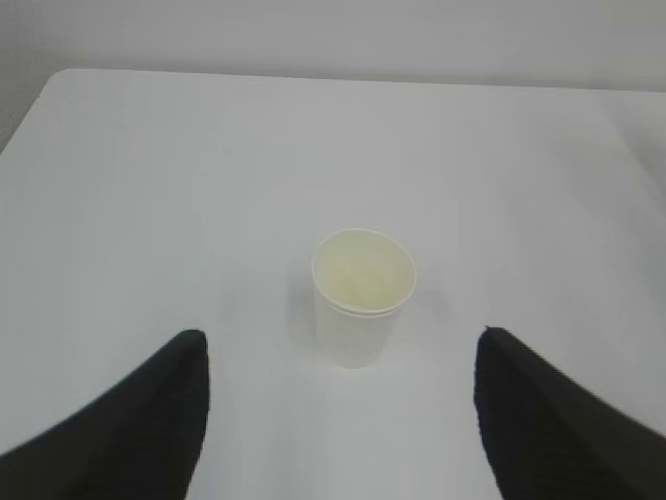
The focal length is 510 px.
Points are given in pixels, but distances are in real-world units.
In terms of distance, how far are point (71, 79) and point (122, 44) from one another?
77 millimetres

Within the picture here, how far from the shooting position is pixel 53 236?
0.459 m

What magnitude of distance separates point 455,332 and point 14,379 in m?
0.330

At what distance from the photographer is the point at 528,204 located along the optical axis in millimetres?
540

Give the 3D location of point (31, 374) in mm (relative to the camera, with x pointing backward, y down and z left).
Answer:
(-367, 101, 215)

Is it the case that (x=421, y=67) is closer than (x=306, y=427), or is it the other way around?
(x=306, y=427)

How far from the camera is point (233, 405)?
1.188 ft

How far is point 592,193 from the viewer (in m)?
0.562

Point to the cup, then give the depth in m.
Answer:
(363, 296), 0.407 m

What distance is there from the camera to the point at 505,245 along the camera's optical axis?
1.624 ft

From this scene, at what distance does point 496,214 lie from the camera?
0.525m

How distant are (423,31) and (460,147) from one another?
0.174 metres

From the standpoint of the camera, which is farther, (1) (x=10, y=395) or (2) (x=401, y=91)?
(2) (x=401, y=91)

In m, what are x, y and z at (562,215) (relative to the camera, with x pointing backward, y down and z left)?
(-0.533, -0.018, -0.237)

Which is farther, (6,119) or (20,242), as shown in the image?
(6,119)

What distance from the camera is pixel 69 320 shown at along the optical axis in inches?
15.78

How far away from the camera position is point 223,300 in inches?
16.70

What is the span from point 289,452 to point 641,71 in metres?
0.709
